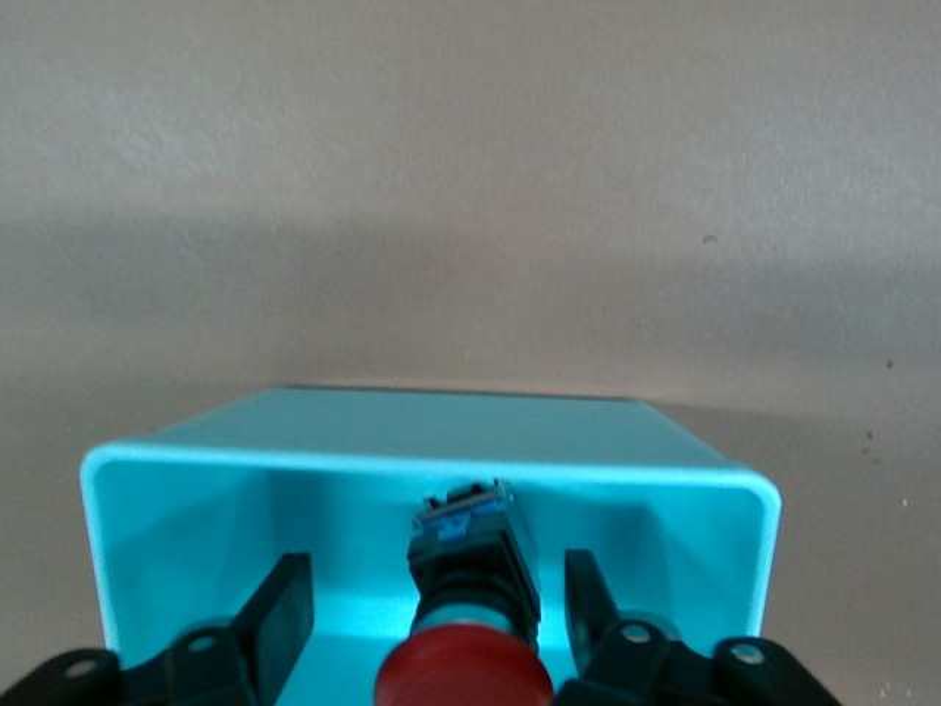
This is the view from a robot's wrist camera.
Distance from the fingertips to the red button at (456, 665): 5 cm.
